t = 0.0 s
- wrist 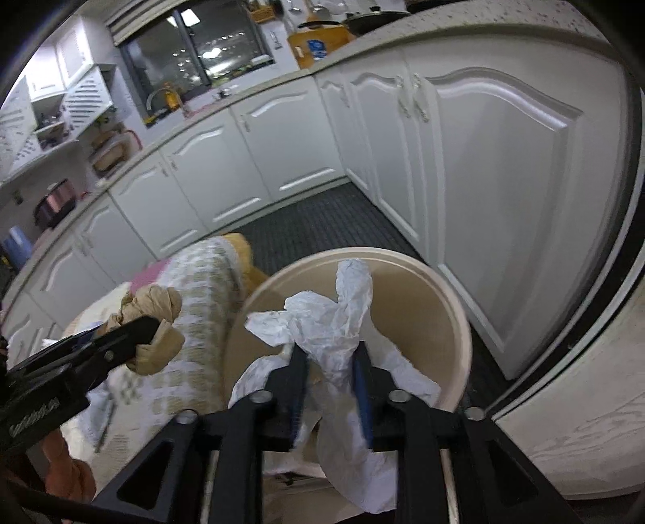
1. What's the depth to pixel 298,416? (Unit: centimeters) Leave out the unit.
7.7
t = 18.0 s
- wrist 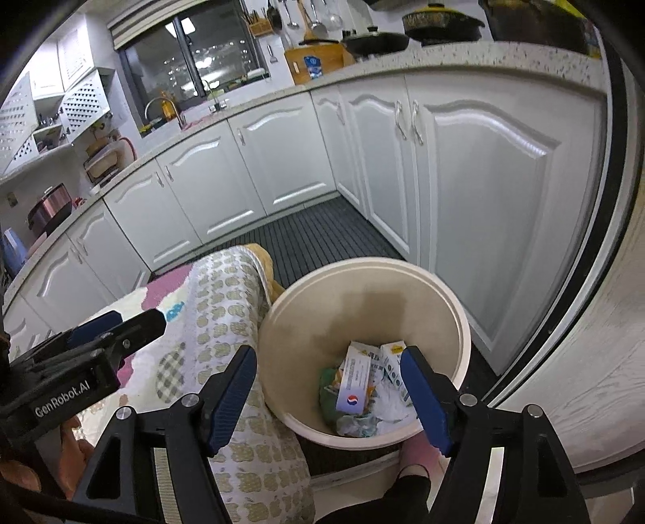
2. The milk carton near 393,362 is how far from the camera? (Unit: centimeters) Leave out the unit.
41.0
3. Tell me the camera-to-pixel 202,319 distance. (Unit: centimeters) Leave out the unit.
27.1
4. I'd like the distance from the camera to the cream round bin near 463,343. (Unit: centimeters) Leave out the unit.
23.8
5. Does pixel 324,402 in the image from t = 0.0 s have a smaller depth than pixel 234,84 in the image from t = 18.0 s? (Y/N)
Y
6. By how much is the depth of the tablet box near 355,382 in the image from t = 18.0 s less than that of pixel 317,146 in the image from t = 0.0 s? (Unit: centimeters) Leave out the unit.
83.7
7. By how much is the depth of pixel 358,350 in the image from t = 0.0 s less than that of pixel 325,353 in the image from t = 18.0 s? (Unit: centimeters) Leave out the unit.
35.3
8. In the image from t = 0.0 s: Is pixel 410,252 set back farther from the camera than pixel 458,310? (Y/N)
Y
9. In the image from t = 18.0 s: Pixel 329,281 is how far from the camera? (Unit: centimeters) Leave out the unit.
38.4
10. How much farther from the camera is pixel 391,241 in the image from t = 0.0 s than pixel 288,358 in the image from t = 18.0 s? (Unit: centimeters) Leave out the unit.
58.7
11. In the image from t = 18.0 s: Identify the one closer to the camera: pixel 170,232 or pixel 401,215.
pixel 401,215
